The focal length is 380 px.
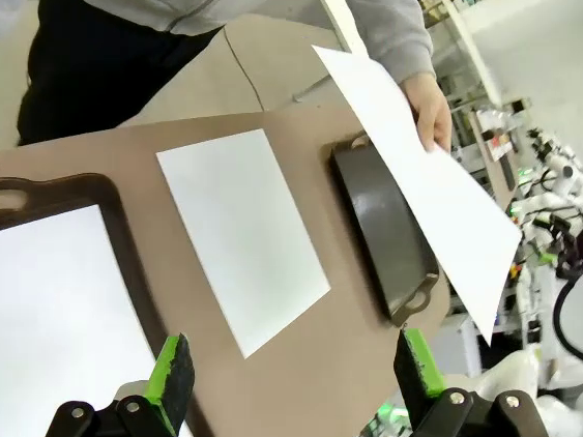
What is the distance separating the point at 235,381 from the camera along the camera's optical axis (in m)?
0.456

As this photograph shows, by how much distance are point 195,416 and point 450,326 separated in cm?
204.3

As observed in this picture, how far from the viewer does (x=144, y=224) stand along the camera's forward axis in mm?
423

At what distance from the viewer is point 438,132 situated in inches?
17.57

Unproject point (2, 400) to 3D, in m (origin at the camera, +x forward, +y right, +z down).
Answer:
(0.251, -0.279, 0.177)

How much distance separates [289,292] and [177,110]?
1.323 metres

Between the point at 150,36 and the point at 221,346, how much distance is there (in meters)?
0.471

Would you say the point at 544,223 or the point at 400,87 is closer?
the point at 400,87

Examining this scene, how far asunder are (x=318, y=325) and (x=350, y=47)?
772 millimetres

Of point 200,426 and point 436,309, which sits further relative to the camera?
point 436,309

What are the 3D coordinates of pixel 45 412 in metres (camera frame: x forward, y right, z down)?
(0.279, -0.246, 0.195)

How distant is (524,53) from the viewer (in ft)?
13.357

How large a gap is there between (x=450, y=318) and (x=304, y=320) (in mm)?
1960

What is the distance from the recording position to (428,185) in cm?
36.7

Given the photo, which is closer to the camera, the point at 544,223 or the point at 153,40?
the point at 153,40

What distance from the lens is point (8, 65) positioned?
1.075 m

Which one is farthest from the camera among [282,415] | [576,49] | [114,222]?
[576,49]

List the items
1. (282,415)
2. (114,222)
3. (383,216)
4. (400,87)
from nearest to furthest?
(114,222) → (400,87) → (282,415) → (383,216)

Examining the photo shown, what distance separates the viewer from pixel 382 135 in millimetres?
347

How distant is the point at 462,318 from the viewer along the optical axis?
6.958 feet

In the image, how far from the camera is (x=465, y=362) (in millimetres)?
2027

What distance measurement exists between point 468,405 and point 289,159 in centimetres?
57.5

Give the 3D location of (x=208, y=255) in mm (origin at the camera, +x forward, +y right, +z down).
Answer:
(479, -108, 48)
